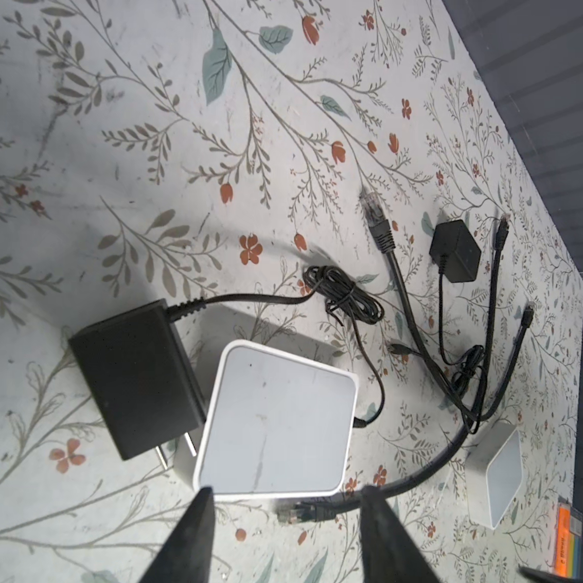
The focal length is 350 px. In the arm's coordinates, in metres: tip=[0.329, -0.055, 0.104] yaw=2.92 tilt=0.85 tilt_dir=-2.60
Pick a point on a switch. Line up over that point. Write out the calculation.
Switch: at (277, 417)
Going straight down, the gripper lands at: (159, 436)
Gap right in the image ≈ 0.053 m
Gap up in the image ≈ 0.005 m
Image right, in the arm's axes = (cos(yaw), sin(yaw)) = (cos(2.92), sin(2.92)) = (-0.976, 0.220)
Image up, in the arm's axes = (-sin(yaw), cos(yaw)) = (-0.220, -0.976)
Move = gap right × image right + gap up × image up = 0.053 × (-0.976, 0.220) + 0.005 × (-0.220, -0.976) = (-0.053, 0.007) m
Target = tip + move = (0.329, -0.055) + (-0.053, 0.007) = (0.276, -0.048) m
Length of the move = √((-0.053)² + 0.007²) = 0.053 m
Lined up before the move (within 0.02 m)? 0.053 ≥ 0.02, so no
